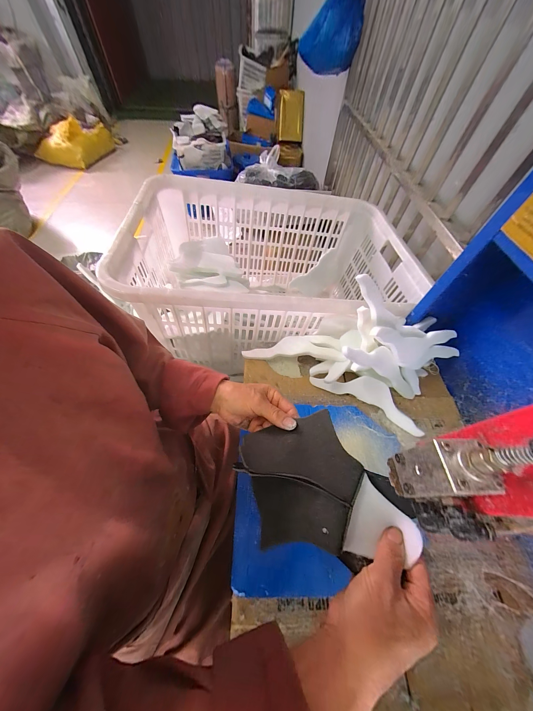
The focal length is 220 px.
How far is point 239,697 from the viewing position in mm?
180

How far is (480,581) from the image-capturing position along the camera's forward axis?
0.359m

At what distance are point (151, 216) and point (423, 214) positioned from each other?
796 millimetres

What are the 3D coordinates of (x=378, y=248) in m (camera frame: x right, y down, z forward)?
(0.379, -0.364, 0.762)

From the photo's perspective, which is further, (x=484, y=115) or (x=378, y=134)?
(x=378, y=134)

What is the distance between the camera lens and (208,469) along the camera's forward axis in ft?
1.529

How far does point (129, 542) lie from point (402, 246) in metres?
0.884

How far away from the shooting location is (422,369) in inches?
21.55

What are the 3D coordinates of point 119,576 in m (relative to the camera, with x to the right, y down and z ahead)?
(-0.146, 0.220, 0.224)

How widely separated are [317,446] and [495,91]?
79.6 cm

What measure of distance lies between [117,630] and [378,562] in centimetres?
28.6

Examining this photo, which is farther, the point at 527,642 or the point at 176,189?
the point at 176,189

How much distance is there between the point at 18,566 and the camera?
0.463ft

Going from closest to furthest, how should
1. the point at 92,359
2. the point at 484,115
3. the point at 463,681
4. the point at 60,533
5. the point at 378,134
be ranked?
the point at 60,533
the point at 92,359
the point at 463,681
the point at 484,115
the point at 378,134

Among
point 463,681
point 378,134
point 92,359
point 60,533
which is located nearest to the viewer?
point 60,533

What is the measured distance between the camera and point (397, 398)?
519 mm

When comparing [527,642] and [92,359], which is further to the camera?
[527,642]

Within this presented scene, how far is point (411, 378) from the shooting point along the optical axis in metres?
0.508

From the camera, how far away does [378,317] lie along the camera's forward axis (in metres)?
0.422

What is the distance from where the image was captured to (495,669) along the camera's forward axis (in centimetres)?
31.2

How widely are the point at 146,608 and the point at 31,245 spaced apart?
0.429m

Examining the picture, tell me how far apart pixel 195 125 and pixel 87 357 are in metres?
2.229

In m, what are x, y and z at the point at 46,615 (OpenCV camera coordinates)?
(-0.155, 0.183, 0.158)
